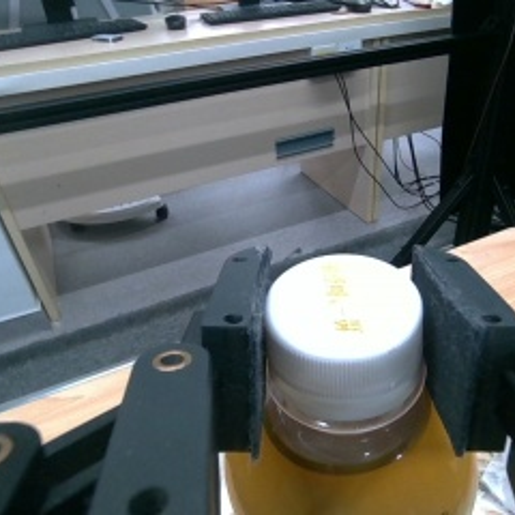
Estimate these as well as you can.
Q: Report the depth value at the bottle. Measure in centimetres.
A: 8.4
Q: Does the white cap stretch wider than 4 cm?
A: No.
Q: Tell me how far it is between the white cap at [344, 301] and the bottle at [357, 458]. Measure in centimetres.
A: 2.8
